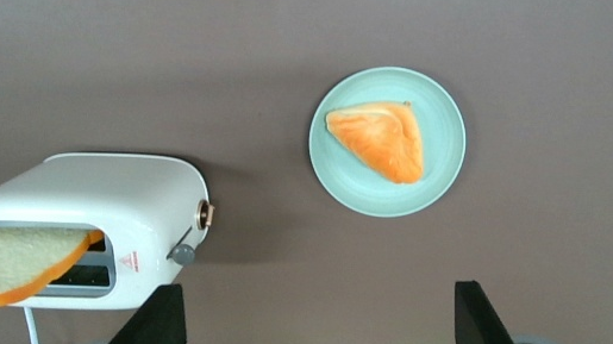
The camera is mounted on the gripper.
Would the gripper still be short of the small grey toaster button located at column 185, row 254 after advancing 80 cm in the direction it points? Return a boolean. false
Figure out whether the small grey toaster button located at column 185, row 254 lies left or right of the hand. left
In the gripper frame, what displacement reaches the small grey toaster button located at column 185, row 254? 17.3 cm left; 13.3 cm down; 32.4 cm forward
